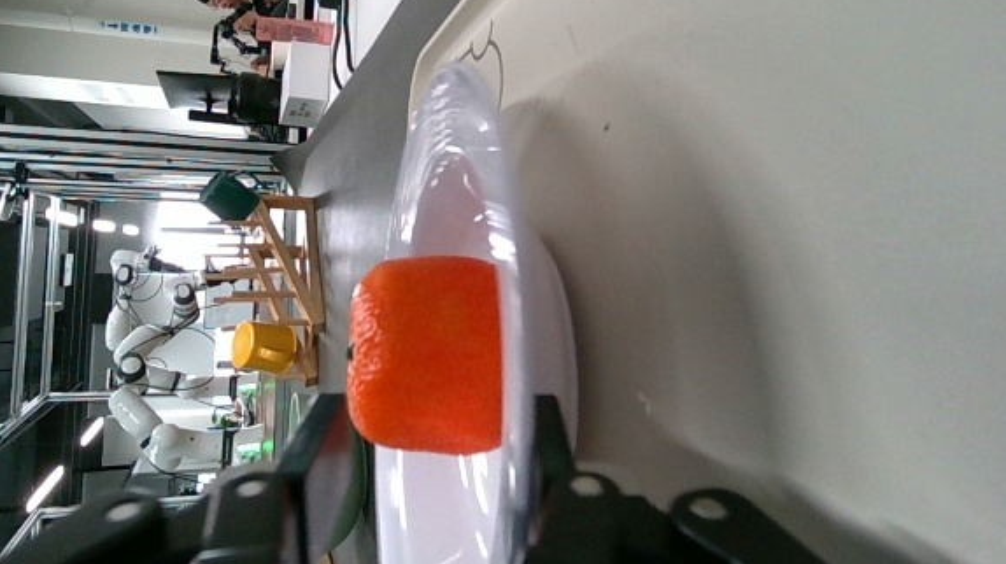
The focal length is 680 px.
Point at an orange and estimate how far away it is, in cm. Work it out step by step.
Location: (426, 326)
Edge pixels: (425, 258), (425, 451)
Size in pixels = 451 - 258 = 193 px
Actual size ≈ 5.6 cm
Distance from the camera = focal length * actual size / size in pixels = 680 * 5.6 / 193 = 19.7 cm
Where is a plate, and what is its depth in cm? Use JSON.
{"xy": [453, 514], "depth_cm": 26.1}
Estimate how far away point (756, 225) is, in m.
0.140
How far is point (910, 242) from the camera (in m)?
0.107
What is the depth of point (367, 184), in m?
0.620
